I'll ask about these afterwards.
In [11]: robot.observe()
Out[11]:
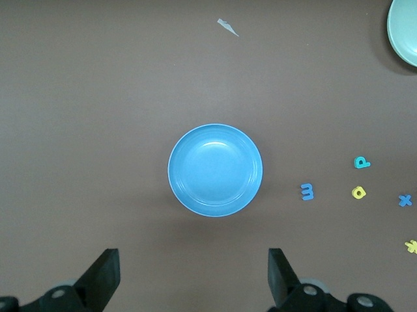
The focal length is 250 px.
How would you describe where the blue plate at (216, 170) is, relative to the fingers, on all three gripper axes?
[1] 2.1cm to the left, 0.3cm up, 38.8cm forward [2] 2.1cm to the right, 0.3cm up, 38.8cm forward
2

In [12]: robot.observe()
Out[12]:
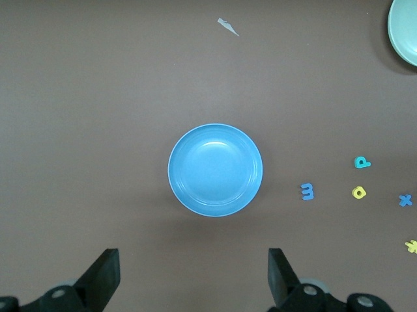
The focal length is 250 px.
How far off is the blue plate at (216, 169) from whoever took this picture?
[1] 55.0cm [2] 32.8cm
1

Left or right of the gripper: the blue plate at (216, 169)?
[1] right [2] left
1

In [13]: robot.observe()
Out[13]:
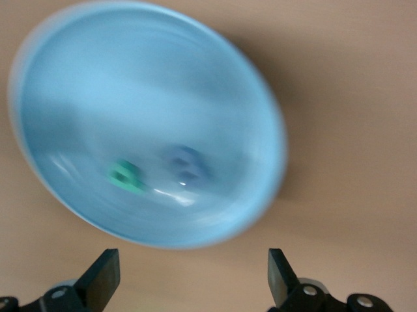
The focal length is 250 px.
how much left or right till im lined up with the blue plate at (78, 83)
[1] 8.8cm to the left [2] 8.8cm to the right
1

